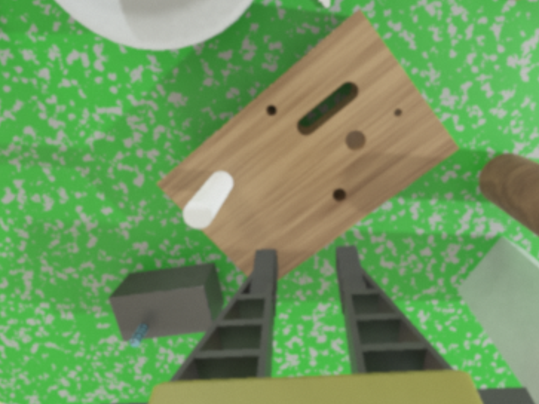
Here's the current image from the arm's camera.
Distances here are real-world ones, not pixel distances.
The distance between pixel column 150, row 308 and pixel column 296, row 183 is 0.148 m.
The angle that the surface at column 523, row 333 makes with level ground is 90°.
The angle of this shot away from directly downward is 22°.
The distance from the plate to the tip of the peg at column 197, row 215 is 0.056 m.
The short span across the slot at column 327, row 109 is 0.012 m.
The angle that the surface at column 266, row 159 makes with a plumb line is 90°.
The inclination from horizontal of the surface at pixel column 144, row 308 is 0°.
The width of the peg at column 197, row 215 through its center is 0.015 m.
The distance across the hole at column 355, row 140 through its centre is 0.013 m.
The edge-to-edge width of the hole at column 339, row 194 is 0.010 m.
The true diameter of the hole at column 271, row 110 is 0.007 m.
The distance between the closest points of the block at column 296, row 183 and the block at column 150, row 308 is 0.031 m.
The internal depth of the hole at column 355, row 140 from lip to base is 0.007 m.
